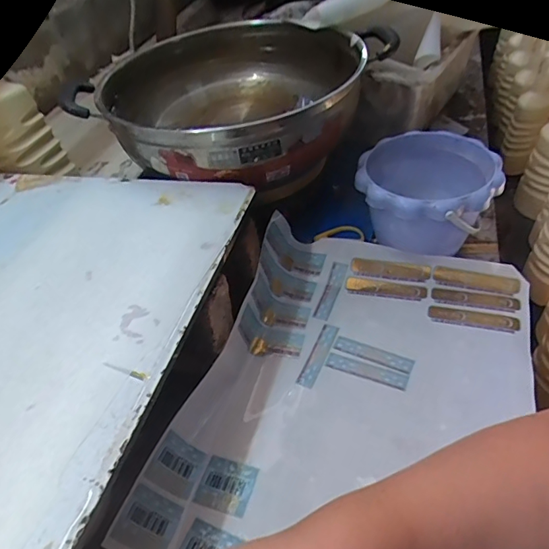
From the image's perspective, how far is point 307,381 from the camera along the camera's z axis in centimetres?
48.0

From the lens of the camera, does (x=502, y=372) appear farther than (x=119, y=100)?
No

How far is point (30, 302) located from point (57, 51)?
2.709 ft

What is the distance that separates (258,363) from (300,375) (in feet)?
0.156

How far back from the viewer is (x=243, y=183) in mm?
502

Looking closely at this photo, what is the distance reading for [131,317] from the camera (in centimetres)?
39.2

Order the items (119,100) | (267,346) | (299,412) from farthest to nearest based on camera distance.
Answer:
(119,100), (267,346), (299,412)

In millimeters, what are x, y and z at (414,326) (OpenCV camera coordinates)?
(154, 57, 514)

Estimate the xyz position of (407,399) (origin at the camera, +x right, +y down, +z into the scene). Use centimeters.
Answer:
(12.8, 12.1, 45.0)

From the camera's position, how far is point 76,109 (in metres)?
0.538

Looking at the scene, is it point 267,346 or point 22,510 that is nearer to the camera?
point 22,510

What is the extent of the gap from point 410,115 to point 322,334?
0.400 meters

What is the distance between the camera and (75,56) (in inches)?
42.64

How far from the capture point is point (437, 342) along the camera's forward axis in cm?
49.3

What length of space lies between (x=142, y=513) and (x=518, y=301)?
0.435 meters

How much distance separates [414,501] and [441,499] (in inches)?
0.72

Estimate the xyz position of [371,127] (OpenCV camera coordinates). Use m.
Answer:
(0.159, -0.241, 0.767)

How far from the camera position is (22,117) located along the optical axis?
591mm

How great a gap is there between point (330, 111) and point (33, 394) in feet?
1.266

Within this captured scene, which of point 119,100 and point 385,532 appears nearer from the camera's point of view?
point 385,532

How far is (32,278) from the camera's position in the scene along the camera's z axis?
1.486 ft

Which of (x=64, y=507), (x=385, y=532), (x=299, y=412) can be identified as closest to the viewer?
(x=385, y=532)

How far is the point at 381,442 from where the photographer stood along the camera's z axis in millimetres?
423
